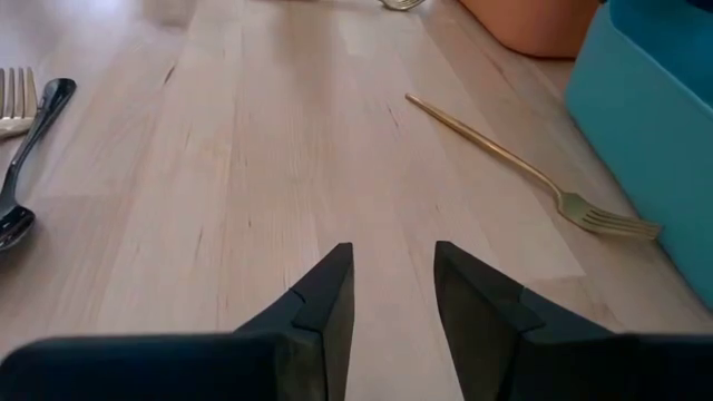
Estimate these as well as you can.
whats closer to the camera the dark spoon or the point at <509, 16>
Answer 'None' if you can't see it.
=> Pretty sure it's the dark spoon.
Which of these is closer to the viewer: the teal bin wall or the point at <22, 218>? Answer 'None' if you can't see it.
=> The point at <22, 218> sits closer.
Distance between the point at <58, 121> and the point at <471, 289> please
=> 27.1 cm or so.
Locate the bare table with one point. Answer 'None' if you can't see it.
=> <392, 291>
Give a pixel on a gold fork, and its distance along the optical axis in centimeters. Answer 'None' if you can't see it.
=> <524, 167>, 24.0 cm
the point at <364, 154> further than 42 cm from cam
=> No
